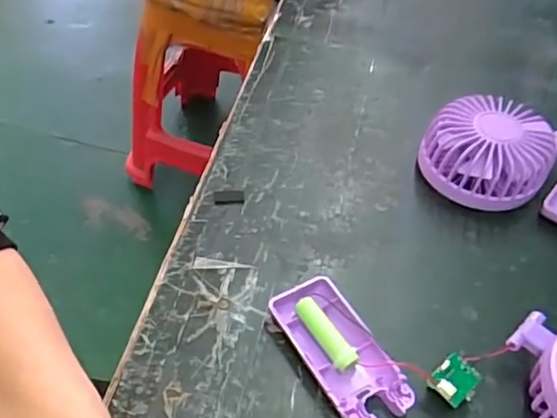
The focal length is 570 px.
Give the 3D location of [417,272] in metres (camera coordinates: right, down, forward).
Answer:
(0.092, 0.044, 0.396)

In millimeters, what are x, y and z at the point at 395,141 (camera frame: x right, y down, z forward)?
(93, -54, 484)

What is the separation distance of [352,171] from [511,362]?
17.4cm

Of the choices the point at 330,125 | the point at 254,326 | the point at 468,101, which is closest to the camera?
the point at 254,326

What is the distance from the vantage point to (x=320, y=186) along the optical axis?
0.44m

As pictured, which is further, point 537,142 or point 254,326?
point 537,142

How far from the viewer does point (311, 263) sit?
39.2 centimetres

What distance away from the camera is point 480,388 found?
0.35 meters

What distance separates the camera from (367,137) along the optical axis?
1.593ft

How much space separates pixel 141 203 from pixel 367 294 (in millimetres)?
1075

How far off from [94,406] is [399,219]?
0.859 ft

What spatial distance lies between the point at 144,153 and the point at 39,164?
369mm

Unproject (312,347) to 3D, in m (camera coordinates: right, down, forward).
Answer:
(0.019, 0.083, 0.338)

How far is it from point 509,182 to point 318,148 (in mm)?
140

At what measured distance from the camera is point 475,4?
2.005ft

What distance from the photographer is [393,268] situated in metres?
0.39

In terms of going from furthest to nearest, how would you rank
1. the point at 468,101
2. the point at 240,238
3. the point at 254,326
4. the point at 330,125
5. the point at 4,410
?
the point at 330,125, the point at 468,101, the point at 240,238, the point at 254,326, the point at 4,410

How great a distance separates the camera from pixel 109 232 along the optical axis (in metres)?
1.30

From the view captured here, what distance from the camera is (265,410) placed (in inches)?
12.68

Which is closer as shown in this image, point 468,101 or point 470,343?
point 470,343

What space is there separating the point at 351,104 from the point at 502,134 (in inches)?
5.03

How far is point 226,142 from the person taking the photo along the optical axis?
45.8 cm

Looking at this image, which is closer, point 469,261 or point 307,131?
point 469,261
